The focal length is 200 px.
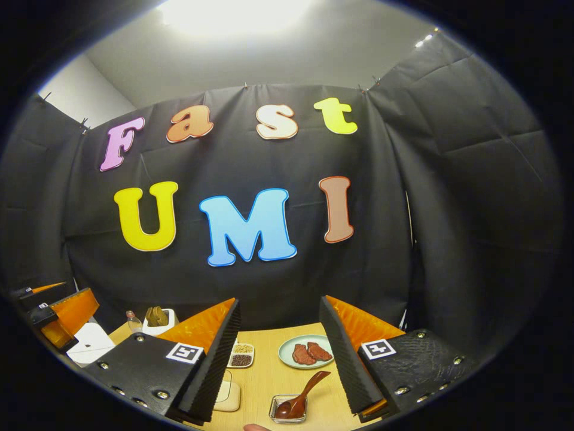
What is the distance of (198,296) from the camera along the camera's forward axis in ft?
2.118

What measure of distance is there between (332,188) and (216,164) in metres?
0.495

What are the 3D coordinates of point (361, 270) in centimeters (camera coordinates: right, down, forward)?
(33.8, 28.0, 78.9)

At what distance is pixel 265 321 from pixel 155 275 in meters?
0.508

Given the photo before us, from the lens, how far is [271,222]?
0.732 m

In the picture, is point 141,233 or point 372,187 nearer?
point 141,233

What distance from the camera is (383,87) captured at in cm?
84.6

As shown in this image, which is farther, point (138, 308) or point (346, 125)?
point (346, 125)

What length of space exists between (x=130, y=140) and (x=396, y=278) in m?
1.471

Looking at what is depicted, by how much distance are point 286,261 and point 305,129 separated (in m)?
0.675

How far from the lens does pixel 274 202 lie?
0.744 metres

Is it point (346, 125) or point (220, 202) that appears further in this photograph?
point (346, 125)

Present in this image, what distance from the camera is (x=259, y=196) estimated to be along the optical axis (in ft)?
2.413

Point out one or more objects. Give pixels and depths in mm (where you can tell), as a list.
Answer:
- white toaster (159,323): 437 mm
- white rice cooker (89,342)

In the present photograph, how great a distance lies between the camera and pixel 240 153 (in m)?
0.748

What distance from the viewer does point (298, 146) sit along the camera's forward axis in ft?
2.636

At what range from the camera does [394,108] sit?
80.3cm

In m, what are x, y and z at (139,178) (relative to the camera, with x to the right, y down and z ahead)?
(-0.629, -0.188, 0.633)
